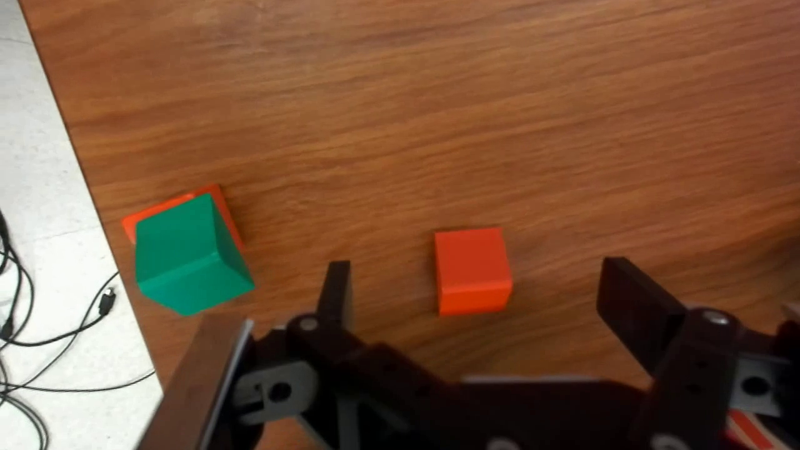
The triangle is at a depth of 7.6 inches.
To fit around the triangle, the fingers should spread 1.2 inches.
